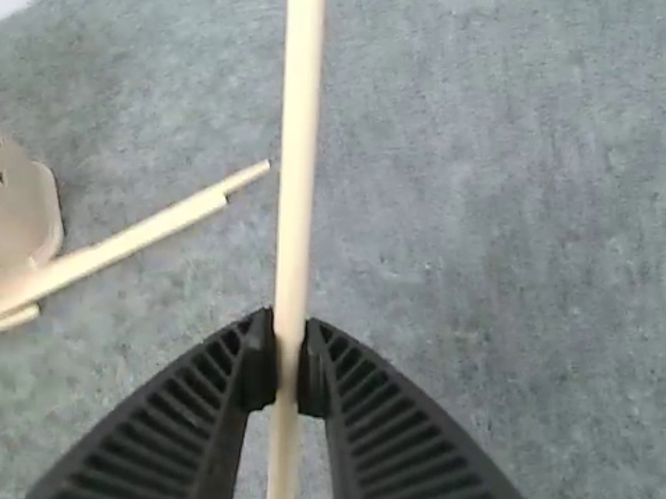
Along the viewing direction, how far away is the point at (6,477)? Give it in millimeters. No need to be exact. Answer: 270
i need the depth for the single chopstick at (303,107)
Give it in millimeters. No need to be exact. Answer: 110
farther from camera: the point at (177,49) or the point at (572,104)? Answer: point at (177,49)
Which is closer to the camera if you compare the point at (601,410) and the point at (155,118)? Answer: point at (601,410)
In this picture, how far from the camera is the point at (320,235)? Give it in millimeters. No need to be exact. Answer: 295
What distance separates the point at (648,35) from the camera? Give it in millimeters. No need to be exact. Answer: 311
